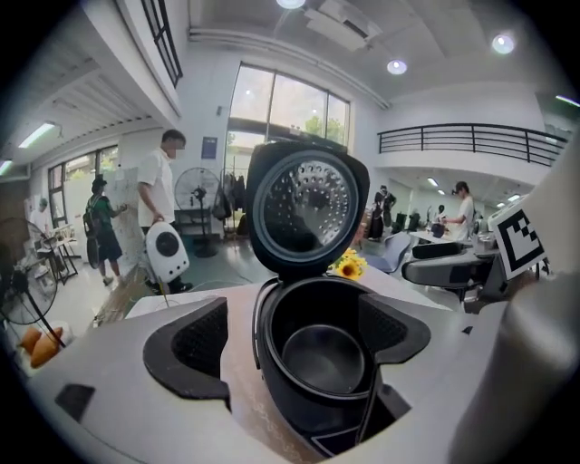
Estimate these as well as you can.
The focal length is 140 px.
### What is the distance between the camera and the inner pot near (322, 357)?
0.25 metres

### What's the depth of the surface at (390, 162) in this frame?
3.71 metres

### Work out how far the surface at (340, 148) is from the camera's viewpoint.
3.79 metres

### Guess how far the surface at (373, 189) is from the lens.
4.56 metres

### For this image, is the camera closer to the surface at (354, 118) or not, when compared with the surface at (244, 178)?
no

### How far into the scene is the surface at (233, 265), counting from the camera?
1.95 metres

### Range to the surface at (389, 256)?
1.43 metres

